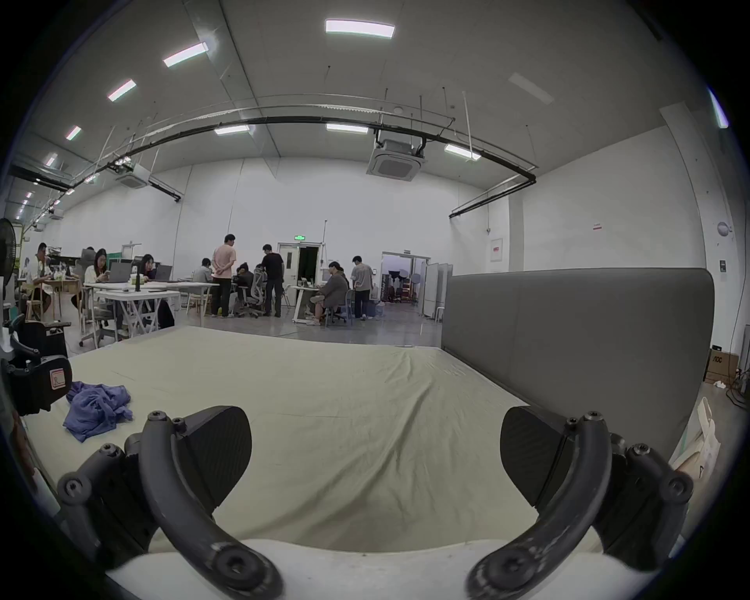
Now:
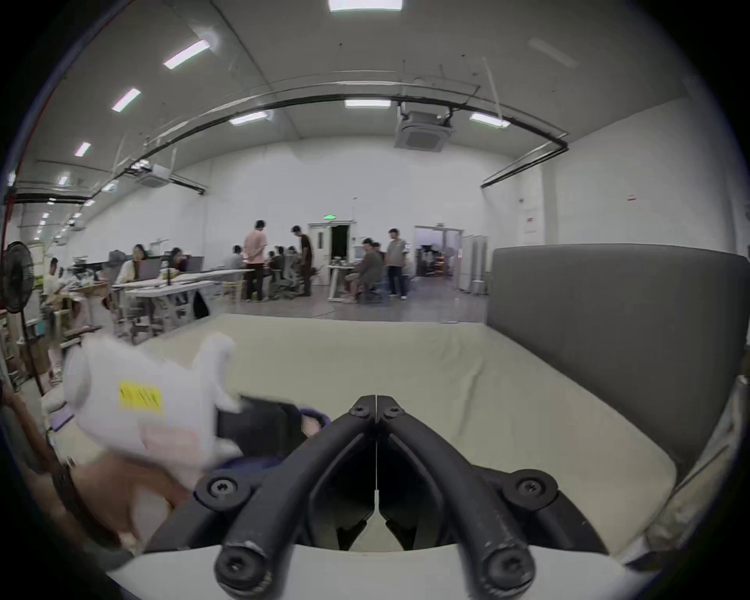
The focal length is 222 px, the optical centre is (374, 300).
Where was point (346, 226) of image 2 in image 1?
[315, 248]
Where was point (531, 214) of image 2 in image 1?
[497, 243]
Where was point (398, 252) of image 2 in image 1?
[365, 277]
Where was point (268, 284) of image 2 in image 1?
[235, 301]
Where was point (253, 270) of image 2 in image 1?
[219, 285]
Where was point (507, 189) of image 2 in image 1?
[475, 219]
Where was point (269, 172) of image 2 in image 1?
[245, 187]
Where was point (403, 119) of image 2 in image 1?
[377, 147]
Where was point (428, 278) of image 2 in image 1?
[394, 303]
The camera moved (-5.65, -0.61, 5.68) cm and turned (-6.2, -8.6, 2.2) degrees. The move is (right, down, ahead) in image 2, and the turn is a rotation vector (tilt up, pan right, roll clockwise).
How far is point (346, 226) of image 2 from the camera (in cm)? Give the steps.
In image 1: (315, 248)
Lens distortion: small
Corrected for the turn = (315, 248) rotated by (6.2, 8.6, -2.2) degrees = (346, 225)
Parallax in y = 225 - 226 = -1 px, too small to triangulate
Estimated depth ~ 695.5 cm
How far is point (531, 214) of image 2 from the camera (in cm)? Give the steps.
In image 1: (497, 243)
Lens distortion: too large to triangulate
Estimated depth ~ 627.8 cm
